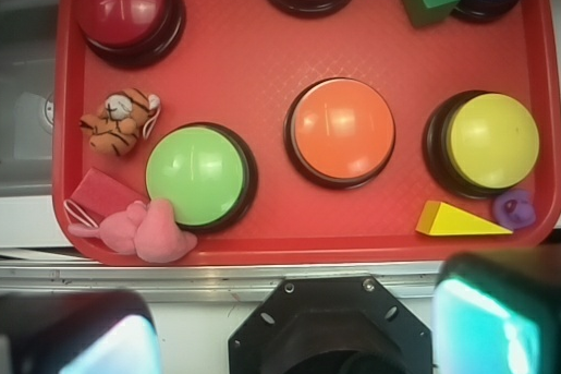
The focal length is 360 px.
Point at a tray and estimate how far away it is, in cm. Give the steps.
Pixel: (245, 57)
Endpoints: (57, 91), (558, 91)
Apparent span = 558 - 57 = 501 px
Physical span ≈ 40.5 cm
Depth = focal length * physical span / apparent span = 360 * 40.5 / 501 = 29.1 cm
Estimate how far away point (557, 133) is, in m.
0.28
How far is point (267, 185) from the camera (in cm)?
28.5
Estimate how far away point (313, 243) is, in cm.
28.1
